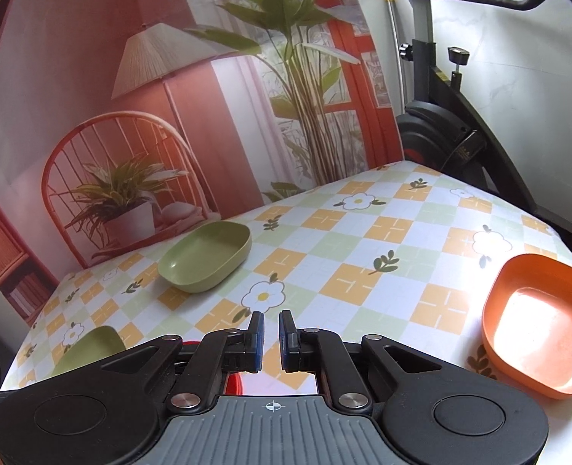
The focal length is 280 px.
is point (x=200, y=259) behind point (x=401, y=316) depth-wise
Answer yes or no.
Yes.
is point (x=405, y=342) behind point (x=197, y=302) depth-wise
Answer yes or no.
No.
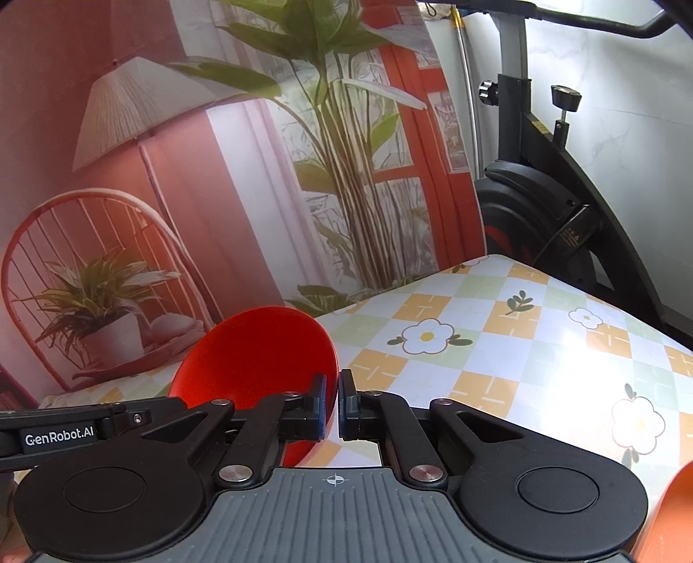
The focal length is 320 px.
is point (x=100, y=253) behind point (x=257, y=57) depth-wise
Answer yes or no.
Yes.
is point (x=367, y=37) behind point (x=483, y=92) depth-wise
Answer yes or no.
No.
